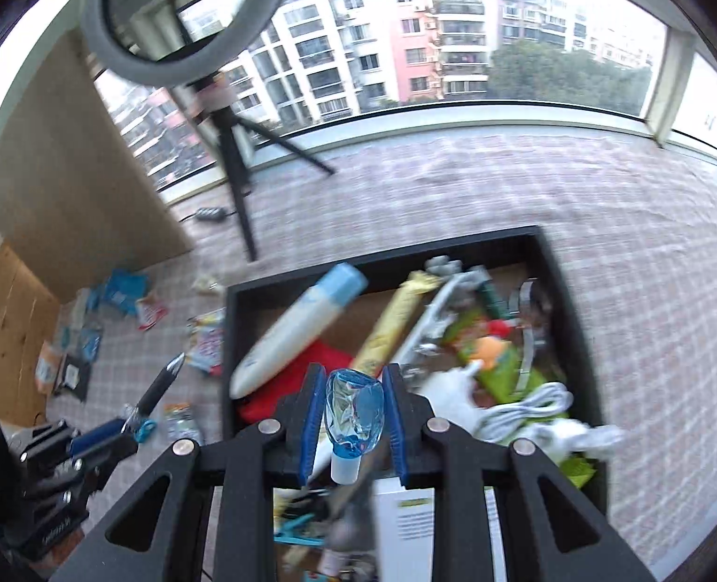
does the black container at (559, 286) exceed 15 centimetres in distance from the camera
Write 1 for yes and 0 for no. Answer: 1
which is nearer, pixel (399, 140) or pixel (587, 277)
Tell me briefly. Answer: Pixel (587, 277) sits closer.
